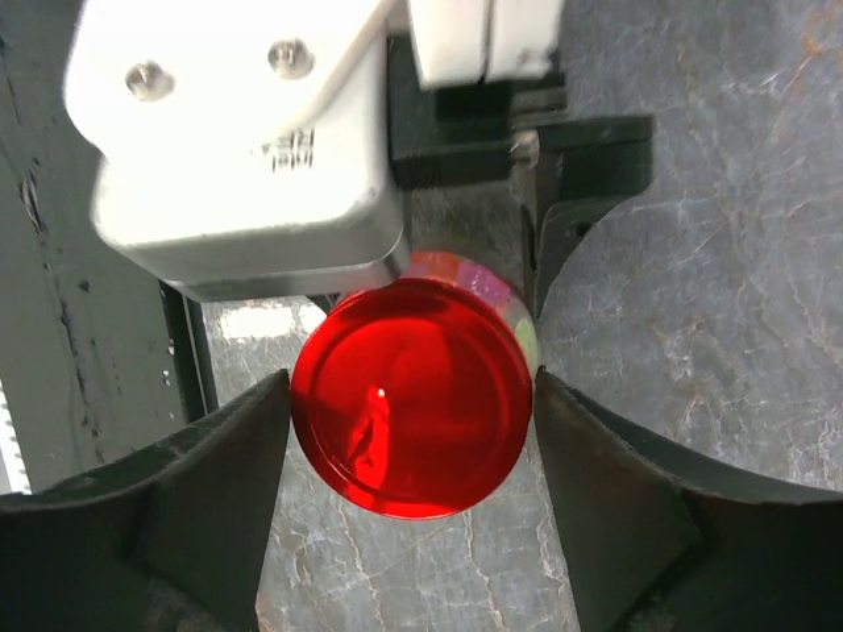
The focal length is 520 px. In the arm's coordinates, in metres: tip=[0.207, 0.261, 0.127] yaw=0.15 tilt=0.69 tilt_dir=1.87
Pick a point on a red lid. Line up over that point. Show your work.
Red lid: at (414, 389)
Where the gripper would land: (412, 389)
Gap right in the picture ≈ 0.003 m
Gap up in the picture ≈ 0.006 m
Picture right, in the arm's axes = (cos(yaw), sin(yaw)) = (cos(0.15), sin(0.15)) = (0.989, 0.149)
Picture up, in the arm's axes = (-sin(yaw), cos(yaw)) = (-0.149, 0.989)
Move = gap right × picture right + gap up × picture up = 0.003 × (0.989, 0.149) + 0.006 × (-0.149, 0.989) = (0.002, 0.006) m
New position = tip + move = (0.207, 0.261) + (0.002, 0.006) = (0.209, 0.267) m
Distance to move = √(0.002² + 0.006²) = 0.006 m
Already lined up (within 0.02 m)? 0.006 < 0.02, so yes
